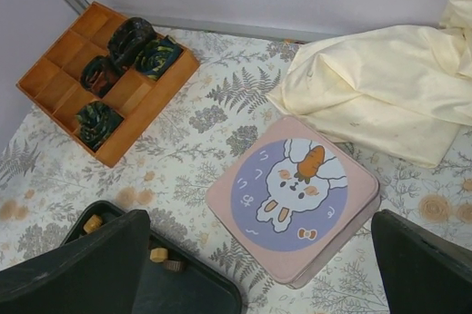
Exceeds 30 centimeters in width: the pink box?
Nope.
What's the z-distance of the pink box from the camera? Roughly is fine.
53 centimeters.
